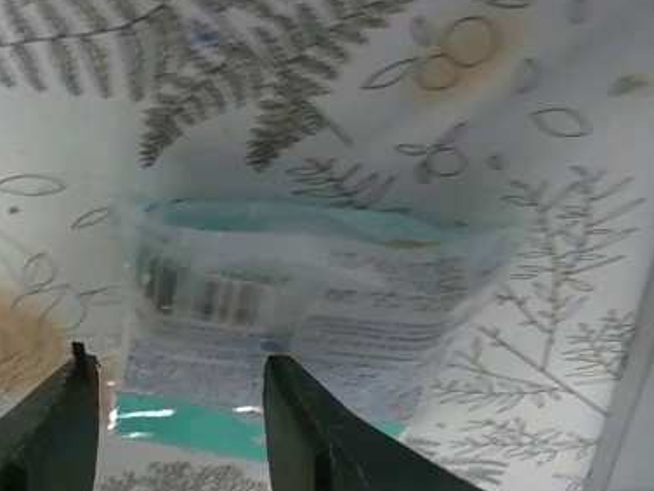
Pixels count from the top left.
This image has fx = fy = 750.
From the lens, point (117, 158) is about 4.9 inches away.
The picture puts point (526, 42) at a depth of 4.7 inches.
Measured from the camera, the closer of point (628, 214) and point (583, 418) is point (628, 214).
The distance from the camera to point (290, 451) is 4.4 inches.
